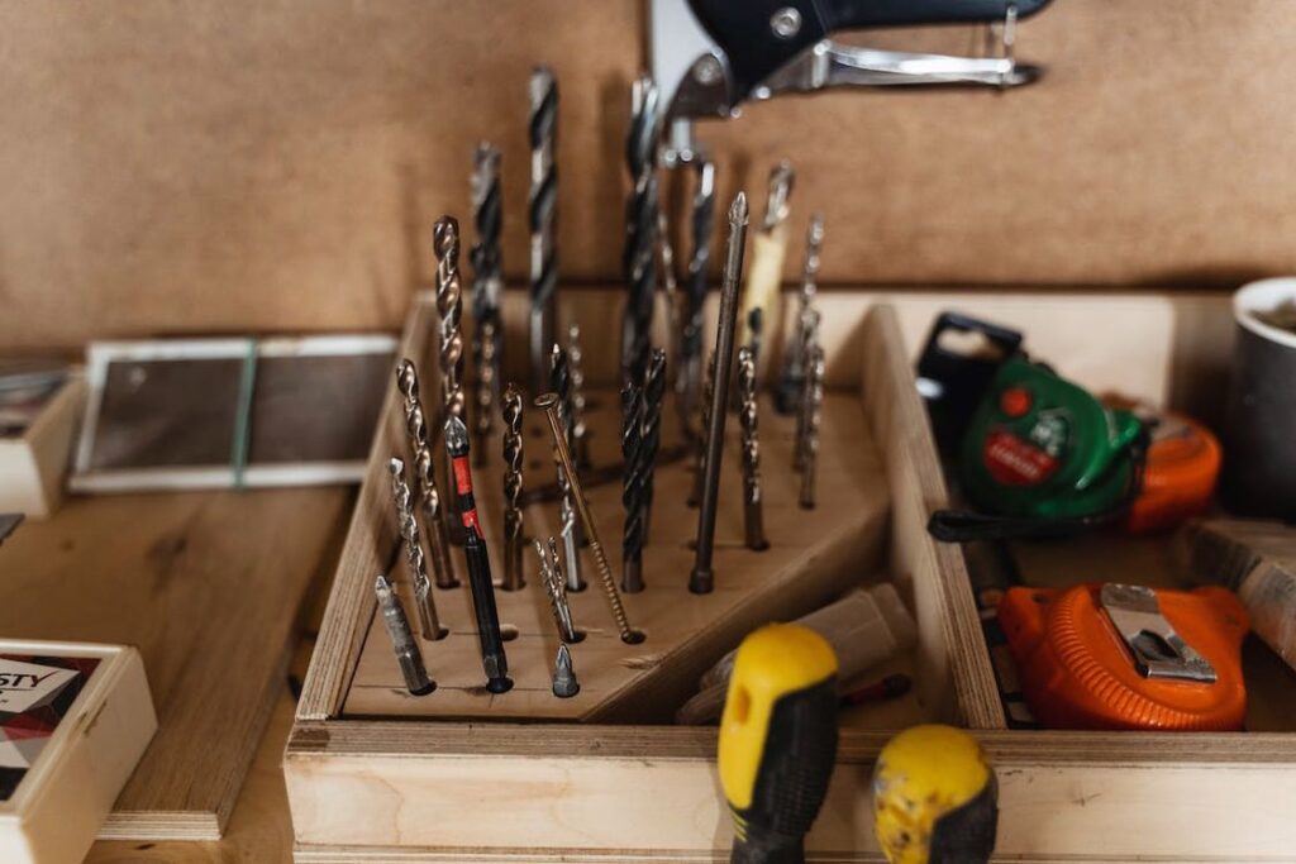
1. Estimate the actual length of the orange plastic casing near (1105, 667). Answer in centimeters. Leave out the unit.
7.2
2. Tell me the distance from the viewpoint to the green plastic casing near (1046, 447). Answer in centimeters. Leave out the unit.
64.1
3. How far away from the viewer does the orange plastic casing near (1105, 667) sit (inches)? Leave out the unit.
21.2
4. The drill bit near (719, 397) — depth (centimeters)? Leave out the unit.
53.7
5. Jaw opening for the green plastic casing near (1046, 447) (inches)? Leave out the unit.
2.5
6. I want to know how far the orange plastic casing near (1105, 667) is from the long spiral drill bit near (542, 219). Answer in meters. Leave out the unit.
0.262
